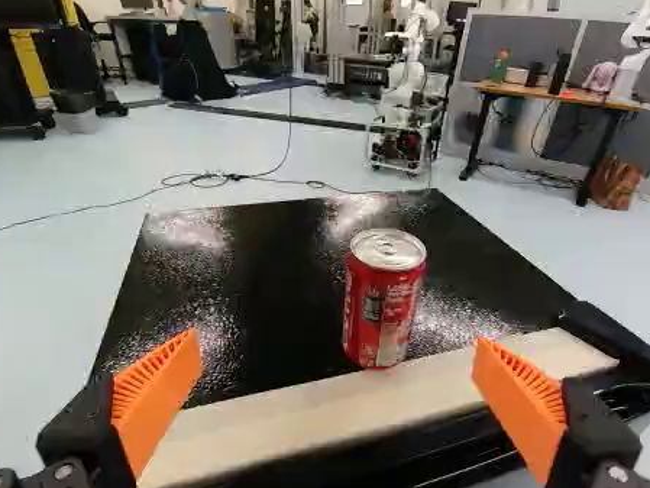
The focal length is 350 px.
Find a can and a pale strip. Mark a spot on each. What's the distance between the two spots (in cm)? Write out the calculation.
Can: pixel (384, 299), depth ≈ 24.1 cm
Pale strip: pixel (300, 429), depth ≈ 24.7 cm
Difference across the image ≈ 11.0 cm
Depth difference = 24.7 - 24.1 = 0.6 cm
Straight-line distance = sqrt(difference across the image^2 + depth difference^2) = sqrt(11.0^2 + 0.6^2) = 11.0 cm
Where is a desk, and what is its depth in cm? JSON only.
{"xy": [552, 93], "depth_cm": 246.9}
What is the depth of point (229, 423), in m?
0.25
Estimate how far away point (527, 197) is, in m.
2.76
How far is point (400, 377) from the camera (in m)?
0.28
